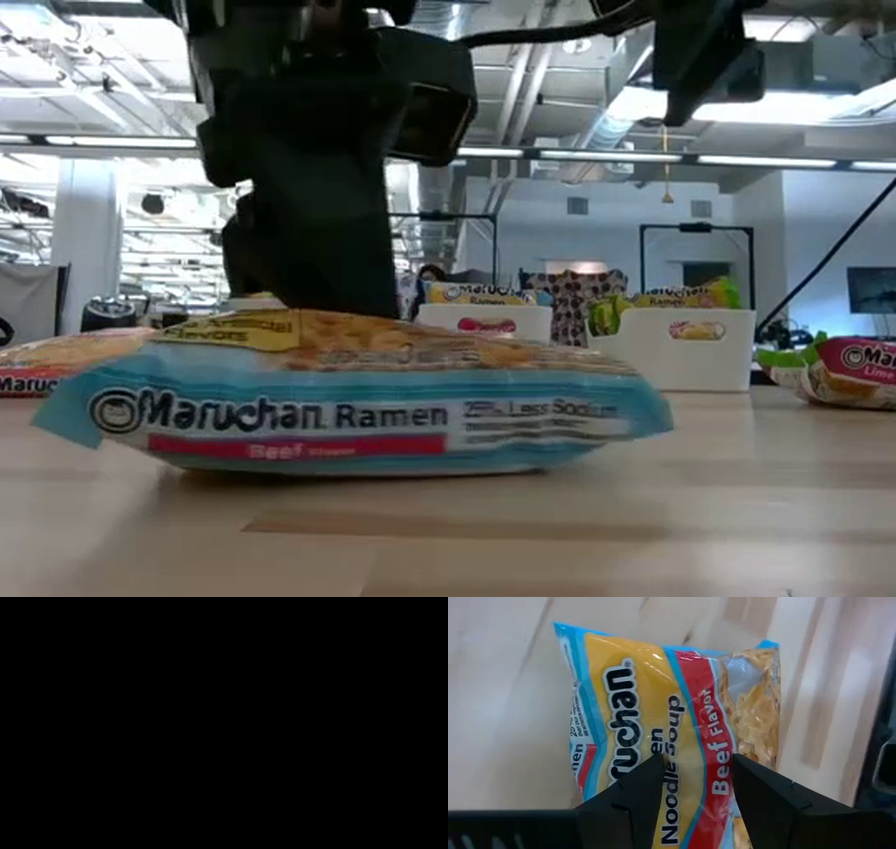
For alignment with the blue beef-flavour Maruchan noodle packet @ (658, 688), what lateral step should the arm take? left: 1.7 cm
